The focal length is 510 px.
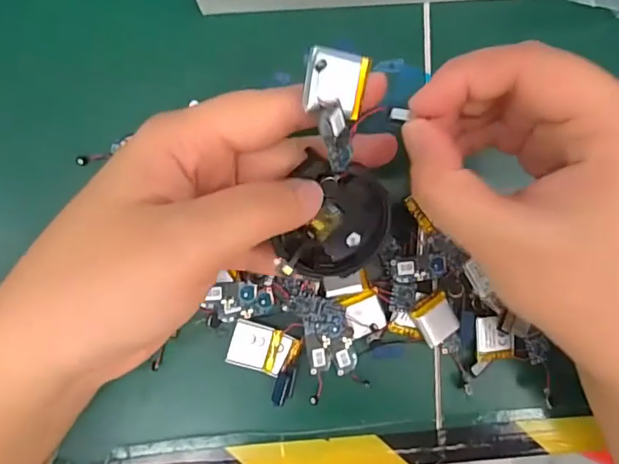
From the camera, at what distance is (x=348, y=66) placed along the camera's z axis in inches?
6.58

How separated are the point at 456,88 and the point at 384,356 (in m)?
0.15

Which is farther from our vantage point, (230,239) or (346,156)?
(346,156)

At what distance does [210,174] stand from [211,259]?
3.9 cm

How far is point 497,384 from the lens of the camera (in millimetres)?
261

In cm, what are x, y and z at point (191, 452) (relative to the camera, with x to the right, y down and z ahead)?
(-5.7, 10.9, 26.2)

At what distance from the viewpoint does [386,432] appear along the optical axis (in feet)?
0.86

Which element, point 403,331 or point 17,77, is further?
point 17,77

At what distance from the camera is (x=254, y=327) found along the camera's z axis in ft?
0.81

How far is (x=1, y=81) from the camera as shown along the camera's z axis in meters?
0.70

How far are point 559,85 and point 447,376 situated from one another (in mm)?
167

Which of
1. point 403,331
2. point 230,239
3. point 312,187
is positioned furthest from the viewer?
point 403,331

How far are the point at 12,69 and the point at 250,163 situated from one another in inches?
25.98

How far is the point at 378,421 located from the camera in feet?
0.86

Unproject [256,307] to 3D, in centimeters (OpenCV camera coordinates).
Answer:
(-2.5, 3.7, 25.4)

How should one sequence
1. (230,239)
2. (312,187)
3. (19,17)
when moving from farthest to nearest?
(19,17) → (312,187) → (230,239)

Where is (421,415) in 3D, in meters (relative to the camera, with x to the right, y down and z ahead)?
(0.060, 0.095, 0.264)

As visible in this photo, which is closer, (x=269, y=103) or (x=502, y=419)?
(x=269, y=103)

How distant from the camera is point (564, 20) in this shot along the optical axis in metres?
0.27

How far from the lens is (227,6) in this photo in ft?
0.81

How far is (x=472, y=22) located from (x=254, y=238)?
0.618 ft

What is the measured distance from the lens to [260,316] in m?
0.26
